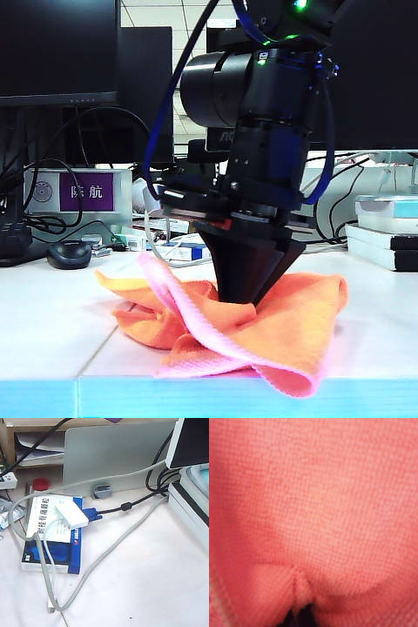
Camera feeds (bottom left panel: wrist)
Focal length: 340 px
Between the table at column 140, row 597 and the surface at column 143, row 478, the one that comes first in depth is the table at column 140, row 597.
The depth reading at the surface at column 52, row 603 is 54 cm.
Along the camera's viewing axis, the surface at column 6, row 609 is 54 cm out.
